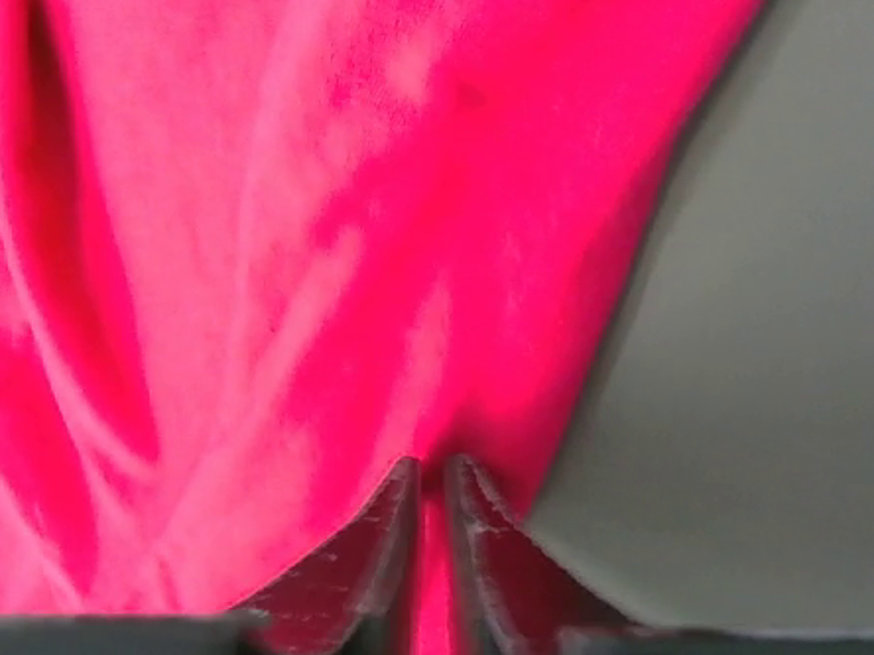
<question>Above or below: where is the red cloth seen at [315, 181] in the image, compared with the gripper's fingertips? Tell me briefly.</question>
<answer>In the image, the red cloth seen at [315, 181] is above the gripper's fingertips.</answer>
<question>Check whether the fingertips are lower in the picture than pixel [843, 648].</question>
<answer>No.</answer>
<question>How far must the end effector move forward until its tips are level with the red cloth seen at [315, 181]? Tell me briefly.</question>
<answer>About 3.3 centimetres.</answer>
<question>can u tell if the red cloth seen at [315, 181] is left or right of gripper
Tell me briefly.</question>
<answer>Left for the red cloth seen at [315, 181].</answer>
